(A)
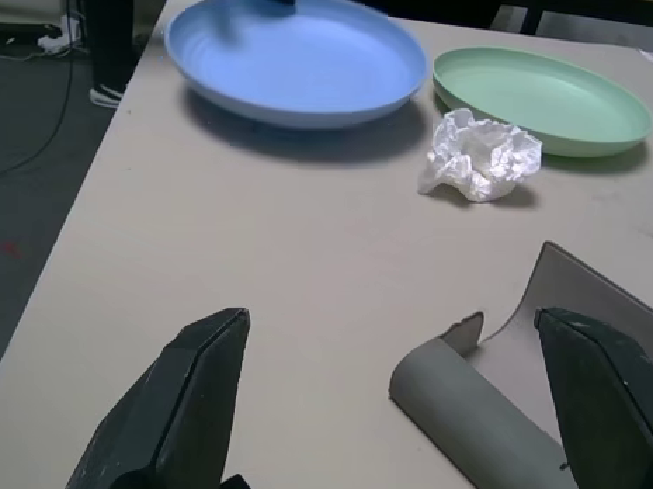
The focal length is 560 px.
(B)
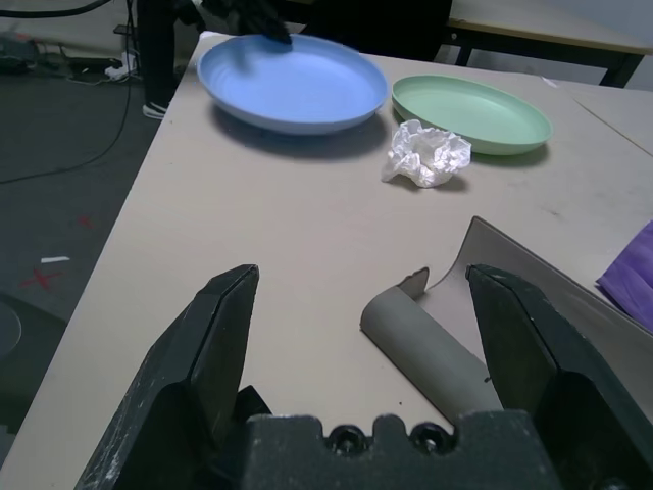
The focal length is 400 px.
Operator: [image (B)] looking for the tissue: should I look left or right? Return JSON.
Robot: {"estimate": "right"}
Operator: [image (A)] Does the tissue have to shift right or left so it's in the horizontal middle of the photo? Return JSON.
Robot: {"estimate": "left"}
